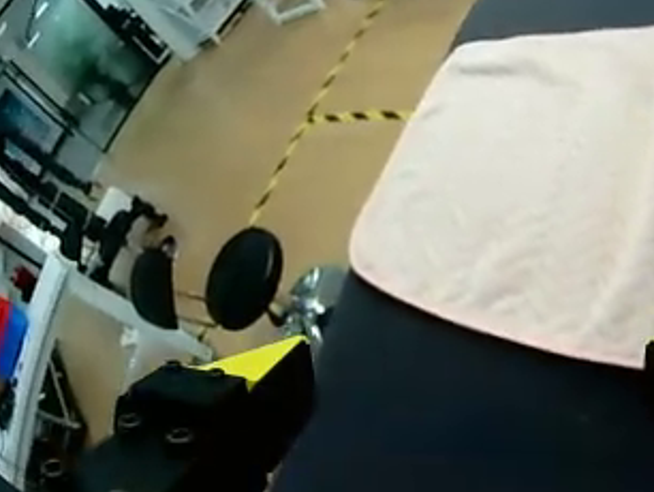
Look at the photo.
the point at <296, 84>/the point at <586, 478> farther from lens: the point at <296, 84>
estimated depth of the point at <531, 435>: 27cm
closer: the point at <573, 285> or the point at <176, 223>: the point at <573, 285>
